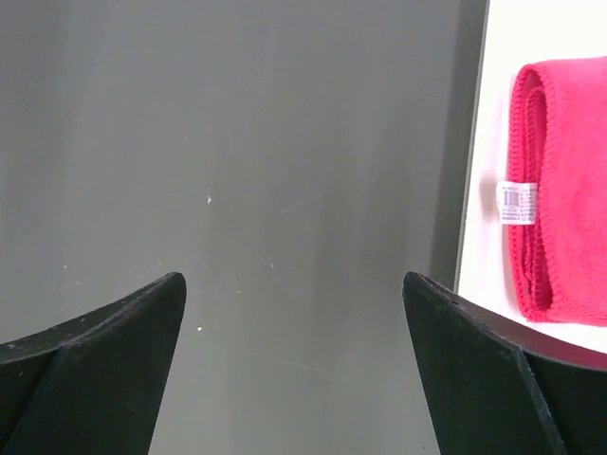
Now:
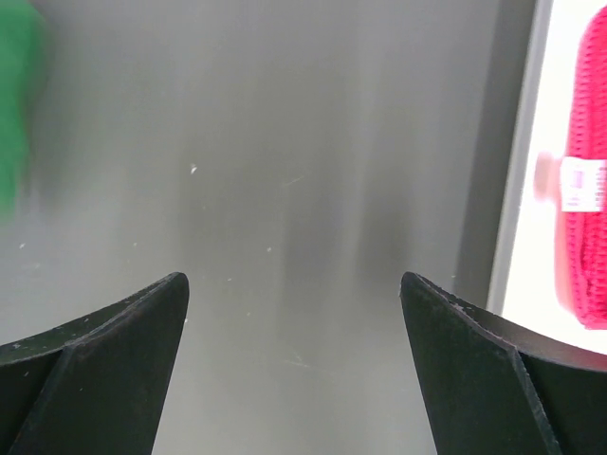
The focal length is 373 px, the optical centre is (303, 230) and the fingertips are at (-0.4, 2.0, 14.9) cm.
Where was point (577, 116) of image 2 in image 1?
[512, 149]
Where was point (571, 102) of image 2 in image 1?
[508, 139]
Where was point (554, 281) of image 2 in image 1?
[502, 282]
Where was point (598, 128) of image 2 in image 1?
[529, 158]
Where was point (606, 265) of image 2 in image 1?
[540, 268]
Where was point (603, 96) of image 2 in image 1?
[530, 134]
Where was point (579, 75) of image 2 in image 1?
[512, 117]
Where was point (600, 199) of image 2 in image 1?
[533, 214]
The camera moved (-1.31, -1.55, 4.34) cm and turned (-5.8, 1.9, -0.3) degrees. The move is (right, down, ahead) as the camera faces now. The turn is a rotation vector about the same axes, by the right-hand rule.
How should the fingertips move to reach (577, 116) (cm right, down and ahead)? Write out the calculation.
Same point in image 1: (512, 149)
Lens distortion: small
Without the rotation = (512, 149) rotated by (5.8, -1.9, 0.3) degrees = (502, 111)
Parallax in x = 502 − 577 = -75 px
Pixels from centre = 502 − 303 = 199 px
Depth = (focal length × move right − pixels from centre × move ahead) / parallax = (373 × (-1.31) − 199 × 4.34) / (-75) = (-488.63 − 863.66) / (-75) = -1352.29 / (-75) = 18.0 cm
Right of the camera ≈ 13.4 cm
Down from the camera ≈ -5.6 cm
Offset = (right, down, depth) − fingertips = (13.4, -5.6, 18.0) − (-0.4, 2.0, 14.9) = (13.8, -7.6, 3.1) cm
Between the fingers? no
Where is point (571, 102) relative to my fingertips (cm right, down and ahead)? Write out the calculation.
Same point in image 1: (508, 139)
Lens distortion: small
Without the rotation = (508, 139) rotated by (5.8, -1.9, 0.3) degrees = (499, 101)
Parallax in x = 499 − 571 = -72 px
Pixels from centre = 499 − 303 = 196 px
Depth = (focal length × move right − pixels from centre × move ahead) / parallax = (373 × (-1.31) − 196 × 4.34) / (-72) = (-488.63 − 850.64) / (-72) = -1339.27 / (-72) = 18.6 cm
Right of the camera ≈ 13.6 cm
Down from the camera ≈ -6.5 cm
Offset = (right, down, depth) − fingertips = (13.6, -6.5, 18.6) − (-0.4, 2.0, 14.9) = (14.0, -8.5, 3.7) cm
Between the fingers? no
